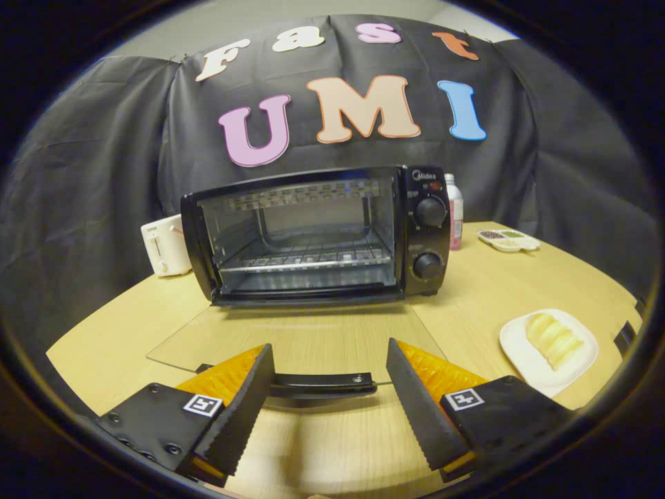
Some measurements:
**From the viewpoint of this shot, is point (x=313, y=283) under 50 cm away?**
yep

**So how far is point (x=304, y=228) from point (x=206, y=344)?**
33.8 cm

**For this image, is the camera closer to point (x=386, y=300) or not, when compared with point (x=209, y=394)?**
nope

